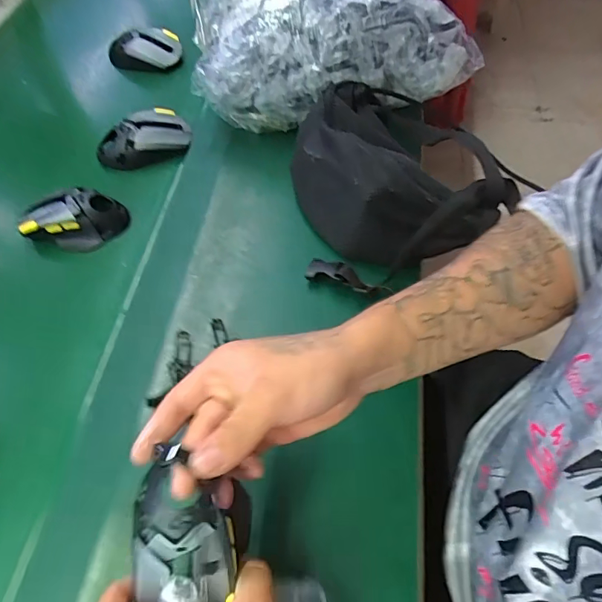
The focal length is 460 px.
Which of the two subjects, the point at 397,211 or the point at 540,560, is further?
the point at 397,211

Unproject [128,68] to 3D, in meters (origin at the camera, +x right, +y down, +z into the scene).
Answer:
(-0.252, -0.341, 0.677)

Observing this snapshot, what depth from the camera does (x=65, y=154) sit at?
100.4 cm

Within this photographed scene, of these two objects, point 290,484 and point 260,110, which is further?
point 260,110

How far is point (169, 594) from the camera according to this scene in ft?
0.87

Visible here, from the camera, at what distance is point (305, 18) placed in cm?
49.7

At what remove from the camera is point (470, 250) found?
1.229 feet

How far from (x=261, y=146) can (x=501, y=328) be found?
1.271ft

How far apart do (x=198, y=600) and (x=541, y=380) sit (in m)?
0.29

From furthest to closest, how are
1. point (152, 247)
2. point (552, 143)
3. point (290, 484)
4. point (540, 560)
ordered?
1. point (552, 143)
2. point (152, 247)
3. point (290, 484)
4. point (540, 560)

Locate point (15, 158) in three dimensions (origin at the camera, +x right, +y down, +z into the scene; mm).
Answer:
(-628, -313, 1016)

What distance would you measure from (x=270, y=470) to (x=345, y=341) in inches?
5.83

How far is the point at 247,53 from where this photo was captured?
511 millimetres

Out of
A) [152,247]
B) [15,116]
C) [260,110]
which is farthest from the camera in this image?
[15,116]

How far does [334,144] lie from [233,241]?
5.89 inches

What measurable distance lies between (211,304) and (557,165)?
1760mm

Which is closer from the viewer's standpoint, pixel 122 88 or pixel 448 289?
pixel 448 289

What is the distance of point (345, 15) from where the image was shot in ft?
1.62

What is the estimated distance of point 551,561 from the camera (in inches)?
11.63

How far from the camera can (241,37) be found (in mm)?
510

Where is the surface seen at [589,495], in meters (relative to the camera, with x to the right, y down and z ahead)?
(0.169, 0.114, 0.270)

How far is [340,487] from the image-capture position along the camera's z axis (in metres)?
0.38
